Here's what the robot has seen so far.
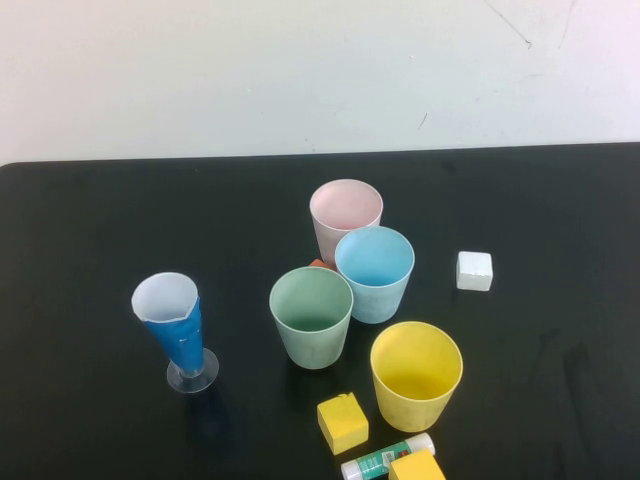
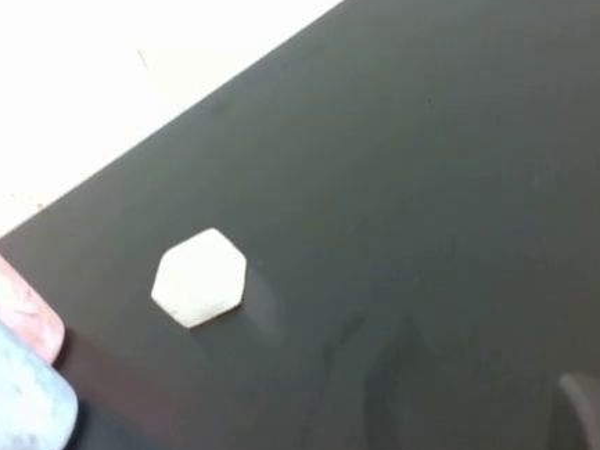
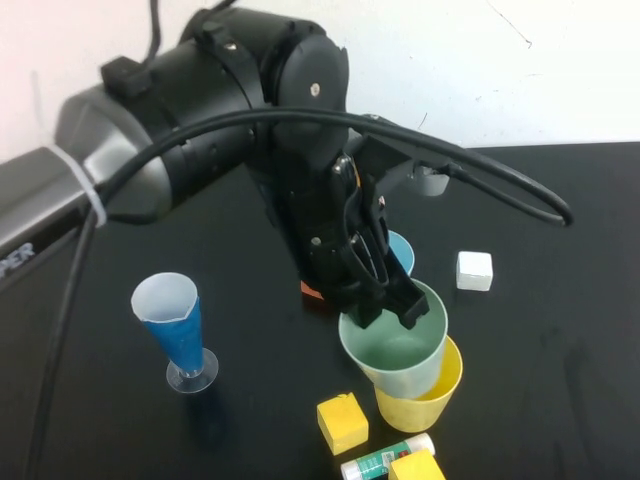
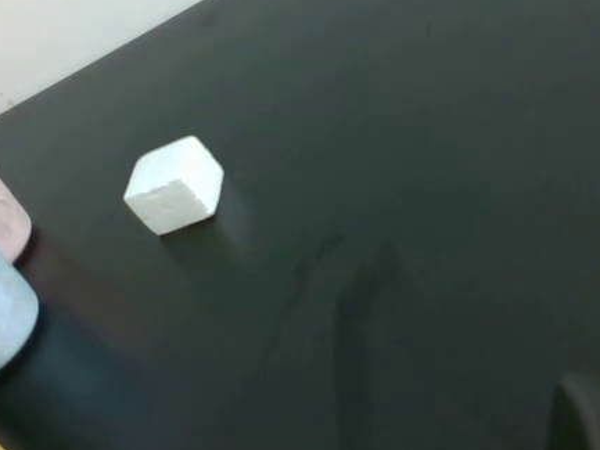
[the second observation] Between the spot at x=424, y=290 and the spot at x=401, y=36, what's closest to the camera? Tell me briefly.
Closer: the spot at x=424, y=290
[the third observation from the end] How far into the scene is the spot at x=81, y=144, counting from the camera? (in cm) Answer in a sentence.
The camera is 61.4 centimetres from the spot at x=81, y=144.
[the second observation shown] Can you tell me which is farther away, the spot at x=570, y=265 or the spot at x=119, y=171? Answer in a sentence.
The spot at x=119, y=171 sits farther back.
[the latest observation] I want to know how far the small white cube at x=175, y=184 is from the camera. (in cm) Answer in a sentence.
The camera is 38.1 centimetres from the small white cube at x=175, y=184.
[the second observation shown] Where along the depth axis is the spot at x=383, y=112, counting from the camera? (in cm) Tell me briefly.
Around 44.0 centimetres.
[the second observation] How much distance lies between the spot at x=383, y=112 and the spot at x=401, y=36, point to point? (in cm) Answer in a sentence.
It's about 6.6 centimetres.
